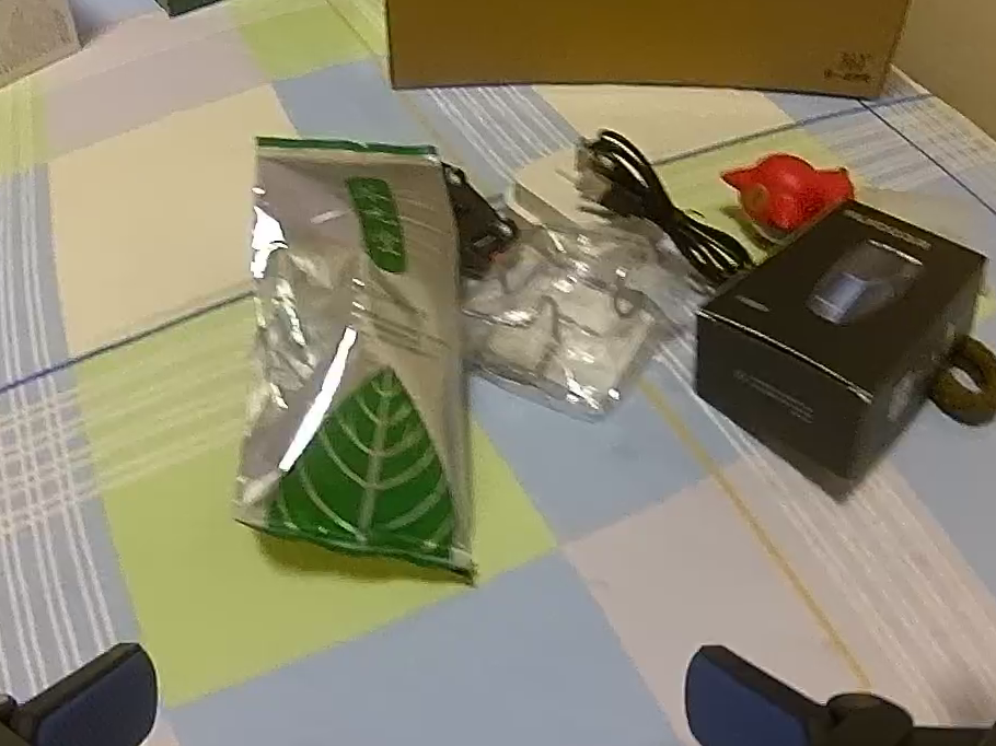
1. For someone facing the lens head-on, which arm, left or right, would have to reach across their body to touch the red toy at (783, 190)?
right
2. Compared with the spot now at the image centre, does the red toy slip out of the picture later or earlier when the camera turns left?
earlier
